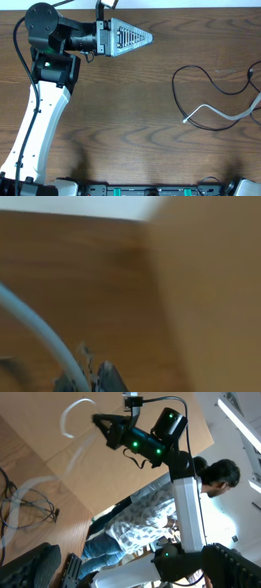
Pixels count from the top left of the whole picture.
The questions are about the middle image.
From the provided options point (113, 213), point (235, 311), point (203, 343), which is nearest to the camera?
point (235, 311)

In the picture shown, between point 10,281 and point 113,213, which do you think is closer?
point 10,281

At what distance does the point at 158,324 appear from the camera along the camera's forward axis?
649 millimetres

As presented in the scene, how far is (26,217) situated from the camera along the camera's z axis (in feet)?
2.042

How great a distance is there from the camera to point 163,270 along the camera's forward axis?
685 mm

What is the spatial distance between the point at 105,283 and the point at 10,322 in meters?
0.184

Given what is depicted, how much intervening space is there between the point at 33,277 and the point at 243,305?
318 millimetres

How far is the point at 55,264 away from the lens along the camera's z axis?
0.607m

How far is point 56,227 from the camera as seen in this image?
64.3cm

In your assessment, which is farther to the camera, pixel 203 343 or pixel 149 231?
pixel 149 231

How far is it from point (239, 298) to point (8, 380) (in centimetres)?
33.9

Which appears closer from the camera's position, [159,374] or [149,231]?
[159,374]

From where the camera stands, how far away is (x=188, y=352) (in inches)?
24.86

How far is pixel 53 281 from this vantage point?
0.590 meters

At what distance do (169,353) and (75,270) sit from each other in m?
0.211

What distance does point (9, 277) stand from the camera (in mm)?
556

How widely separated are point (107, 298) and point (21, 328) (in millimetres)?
159

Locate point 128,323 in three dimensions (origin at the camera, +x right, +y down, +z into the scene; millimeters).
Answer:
(-6, 48, 621)

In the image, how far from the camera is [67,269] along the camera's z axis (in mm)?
614

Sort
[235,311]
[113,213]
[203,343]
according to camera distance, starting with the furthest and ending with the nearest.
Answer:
[113,213] > [203,343] > [235,311]

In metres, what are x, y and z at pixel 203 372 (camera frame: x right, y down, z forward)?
(0.112, 0.123, 0.605)

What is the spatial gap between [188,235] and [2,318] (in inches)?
12.95

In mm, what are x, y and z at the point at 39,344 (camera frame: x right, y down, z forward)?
(-135, 75, 533)
